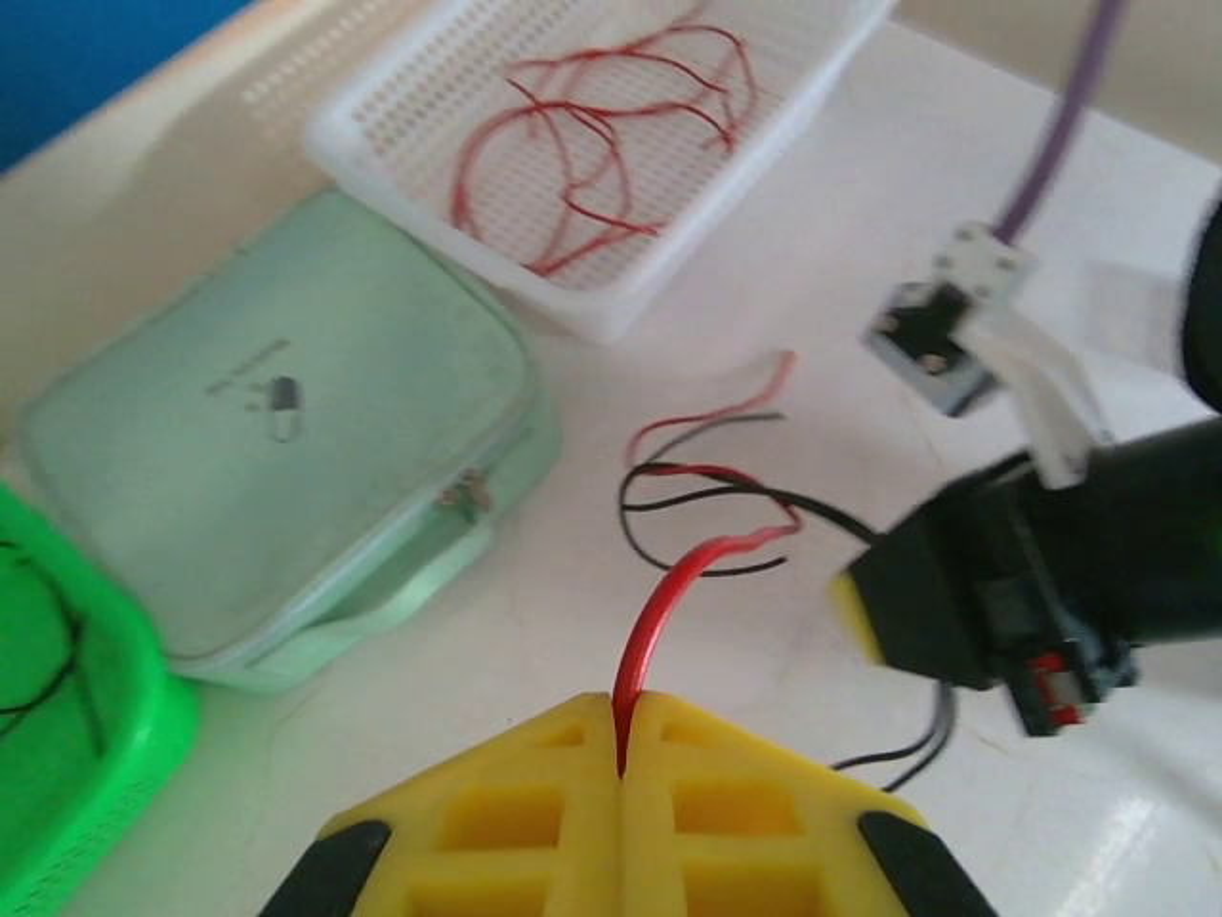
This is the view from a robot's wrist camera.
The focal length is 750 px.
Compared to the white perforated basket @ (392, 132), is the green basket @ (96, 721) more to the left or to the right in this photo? left
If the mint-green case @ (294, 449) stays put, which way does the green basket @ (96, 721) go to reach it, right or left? right
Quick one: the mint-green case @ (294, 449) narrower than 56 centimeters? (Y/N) Y.
